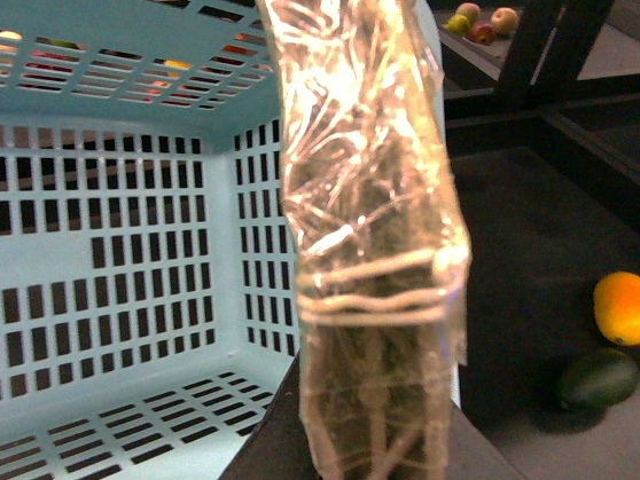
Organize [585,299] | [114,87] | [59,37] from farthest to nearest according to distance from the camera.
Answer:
[585,299] > [114,87] > [59,37]

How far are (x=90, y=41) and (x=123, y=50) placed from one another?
0.02 metres

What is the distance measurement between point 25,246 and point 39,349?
7.0 cm

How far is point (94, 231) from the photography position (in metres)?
0.31

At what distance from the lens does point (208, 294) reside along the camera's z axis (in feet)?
1.16

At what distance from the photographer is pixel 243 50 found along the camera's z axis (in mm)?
229

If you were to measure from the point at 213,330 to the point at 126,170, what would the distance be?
139 mm

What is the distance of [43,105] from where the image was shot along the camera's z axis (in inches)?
10.45

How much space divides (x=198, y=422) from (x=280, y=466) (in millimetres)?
243

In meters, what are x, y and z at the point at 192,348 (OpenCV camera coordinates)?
(-0.097, 0.082, 0.343)

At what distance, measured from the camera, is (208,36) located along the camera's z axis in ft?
0.69

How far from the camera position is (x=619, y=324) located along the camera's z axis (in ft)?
1.86

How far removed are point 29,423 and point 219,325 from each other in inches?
5.41

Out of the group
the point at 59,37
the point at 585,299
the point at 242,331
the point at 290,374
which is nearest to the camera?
the point at 290,374

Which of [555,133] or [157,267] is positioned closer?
[157,267]

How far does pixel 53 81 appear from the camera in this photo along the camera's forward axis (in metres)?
0.24

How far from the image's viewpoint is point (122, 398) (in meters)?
0.31

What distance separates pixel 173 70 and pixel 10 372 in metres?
0.21

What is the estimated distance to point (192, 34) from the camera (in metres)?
0.21

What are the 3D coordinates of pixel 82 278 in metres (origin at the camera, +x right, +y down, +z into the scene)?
(-0.166, 0.027, 0.312)

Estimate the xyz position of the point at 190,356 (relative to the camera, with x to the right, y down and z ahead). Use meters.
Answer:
(-0.097, 0.088, 0.341)

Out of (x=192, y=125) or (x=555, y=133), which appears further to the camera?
(x=555, y=133)
